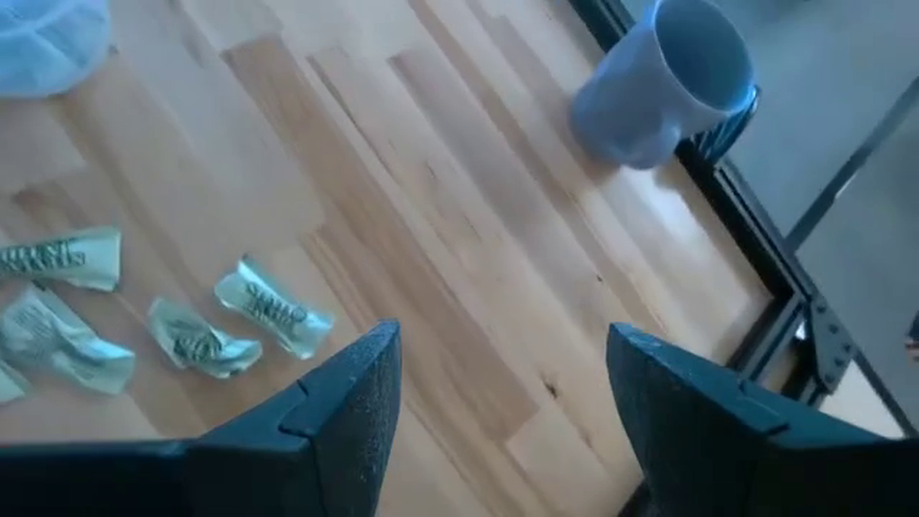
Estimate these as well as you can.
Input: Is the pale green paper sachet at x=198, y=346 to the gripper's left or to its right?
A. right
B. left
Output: B
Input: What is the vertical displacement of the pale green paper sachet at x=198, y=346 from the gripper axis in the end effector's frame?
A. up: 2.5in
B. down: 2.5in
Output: B
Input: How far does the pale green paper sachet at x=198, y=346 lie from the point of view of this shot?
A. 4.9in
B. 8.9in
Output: B
